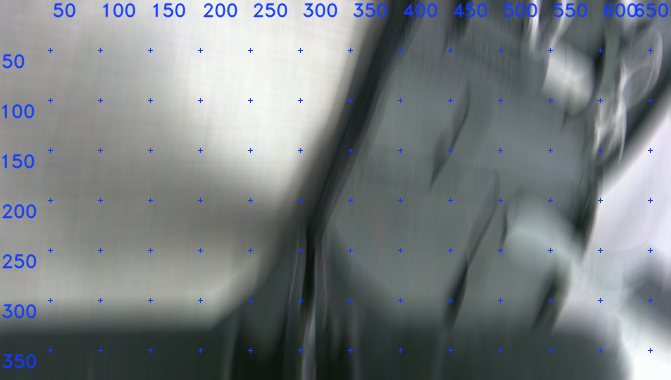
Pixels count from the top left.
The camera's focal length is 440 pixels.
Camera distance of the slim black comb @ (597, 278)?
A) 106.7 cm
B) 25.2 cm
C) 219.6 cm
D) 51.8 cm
B)
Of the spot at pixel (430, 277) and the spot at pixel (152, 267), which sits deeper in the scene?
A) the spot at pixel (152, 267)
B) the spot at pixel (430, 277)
B)
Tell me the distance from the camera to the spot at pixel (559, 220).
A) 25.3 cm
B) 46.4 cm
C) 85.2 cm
A)
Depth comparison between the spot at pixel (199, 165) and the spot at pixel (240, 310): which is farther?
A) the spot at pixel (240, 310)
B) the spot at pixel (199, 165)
B)
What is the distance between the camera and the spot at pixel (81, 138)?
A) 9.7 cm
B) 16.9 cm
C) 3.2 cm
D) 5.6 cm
A)
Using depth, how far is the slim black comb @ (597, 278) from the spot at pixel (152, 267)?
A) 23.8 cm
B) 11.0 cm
A)
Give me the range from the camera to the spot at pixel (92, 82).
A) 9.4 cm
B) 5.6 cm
A)
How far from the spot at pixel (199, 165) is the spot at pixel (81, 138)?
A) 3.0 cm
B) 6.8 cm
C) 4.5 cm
A)
